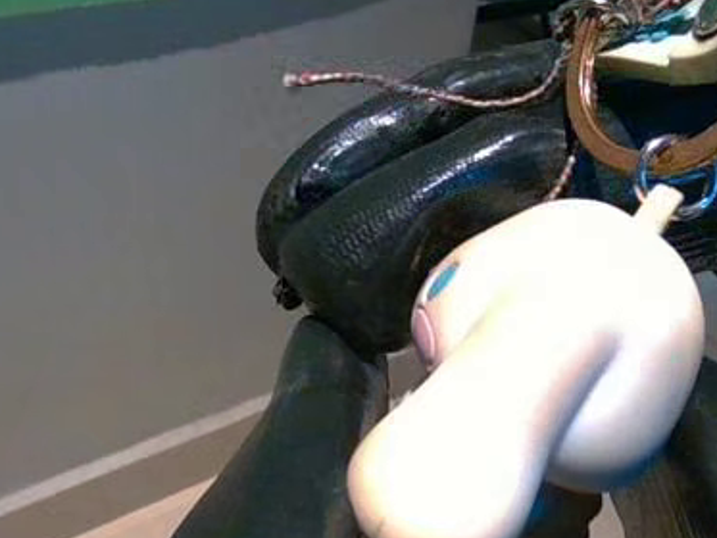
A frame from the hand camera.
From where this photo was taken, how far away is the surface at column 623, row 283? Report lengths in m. Approximately 0.068 m.
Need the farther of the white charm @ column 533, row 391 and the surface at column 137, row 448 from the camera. The surface at column 137, row 448.
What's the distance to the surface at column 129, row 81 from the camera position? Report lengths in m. Approximately 0.665 m.
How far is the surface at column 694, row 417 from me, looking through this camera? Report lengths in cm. Approximately 6.9 cm.
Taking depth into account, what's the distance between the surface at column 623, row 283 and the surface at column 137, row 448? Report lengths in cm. Approximately 96.1 cm.
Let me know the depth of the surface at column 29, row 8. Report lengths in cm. Approximately 57.5 cm.
